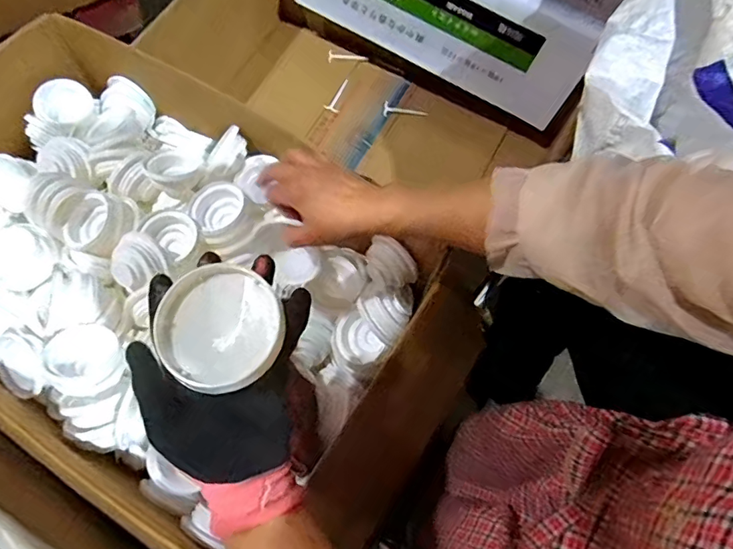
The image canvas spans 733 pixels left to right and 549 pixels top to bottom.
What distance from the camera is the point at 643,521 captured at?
30.8 cm

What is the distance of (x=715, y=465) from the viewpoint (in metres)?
0.277

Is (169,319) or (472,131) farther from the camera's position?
(472,131)

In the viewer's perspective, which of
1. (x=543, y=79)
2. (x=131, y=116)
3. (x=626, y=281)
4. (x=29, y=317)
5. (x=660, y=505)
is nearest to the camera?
(x=660, y=505)

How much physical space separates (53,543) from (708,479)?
0.548 m

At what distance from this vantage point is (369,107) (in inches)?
46.31

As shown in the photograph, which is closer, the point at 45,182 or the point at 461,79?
the point at 45,182

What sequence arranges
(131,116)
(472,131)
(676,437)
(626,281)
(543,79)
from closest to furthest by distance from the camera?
(626,281) → (676,437) → (131,116) → (543,79) → (472,131)

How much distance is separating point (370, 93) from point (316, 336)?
0.718 m

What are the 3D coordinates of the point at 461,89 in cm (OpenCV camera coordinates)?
(19.3, -38.0, 102.6)

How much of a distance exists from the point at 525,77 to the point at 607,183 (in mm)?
668

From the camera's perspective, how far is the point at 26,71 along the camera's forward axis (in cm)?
70.2

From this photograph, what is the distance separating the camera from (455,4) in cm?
90.5

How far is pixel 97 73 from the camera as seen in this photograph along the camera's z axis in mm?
739

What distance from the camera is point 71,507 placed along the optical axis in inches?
20.55

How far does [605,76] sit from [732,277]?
1.544ft

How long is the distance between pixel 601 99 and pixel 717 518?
0.487 m

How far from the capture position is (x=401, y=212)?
445 mm

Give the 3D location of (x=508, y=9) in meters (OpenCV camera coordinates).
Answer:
(0.247, -0.466, 0.884)

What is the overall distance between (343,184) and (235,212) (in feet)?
0.888

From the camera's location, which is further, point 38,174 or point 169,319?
point 38,174

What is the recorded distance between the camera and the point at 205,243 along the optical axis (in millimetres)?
644

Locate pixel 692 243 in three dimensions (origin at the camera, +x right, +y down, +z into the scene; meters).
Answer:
(0.198, -0.019, 0.313)
